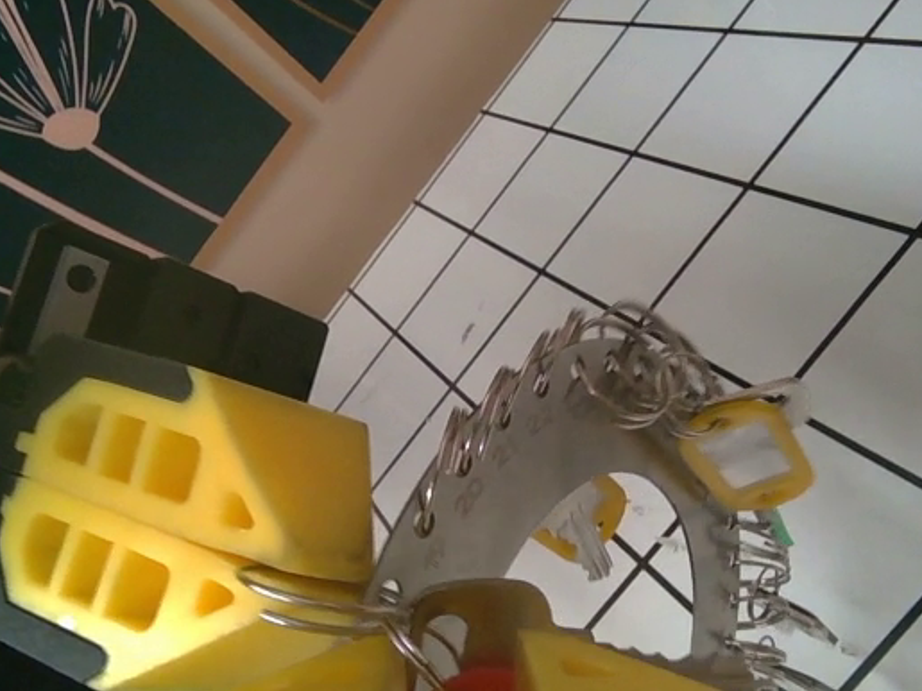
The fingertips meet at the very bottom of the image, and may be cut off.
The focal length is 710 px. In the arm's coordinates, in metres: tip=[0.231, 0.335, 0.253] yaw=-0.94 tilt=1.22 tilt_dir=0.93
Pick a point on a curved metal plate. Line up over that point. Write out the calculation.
Curved metal plate: at (491, 498)
Going straight down, the gripper lands at: (462, 670)
Error right in the picture ≈ 0.000 m
Error up in the picture ≈ 0.029 m
Picture right, in the arm's axes = (cos(yaw), sin(yaw)) = (cos(-0.94), sin(-0.94)) = (0.590, -0.808)
Picture up, in the arm's axes = (-sin(yaw), cos(yaw)) = (0.808, 0.590)
Move = error right × picture right + error up × picture up = 0.000 × (0.590, -0.808) + 0.029 × (0.808, 0.590) = (0.023, 0.017) m
Goal = tip + move = (0.231, 0.335) + (0.023, 0.017) = (0.254, 0.352) m
Length of the move = √(0.023² + 0.017²) = 0.029 m
Lined up to begin with (within 0.02 m)? 0.029 ≥ 0.02, so no
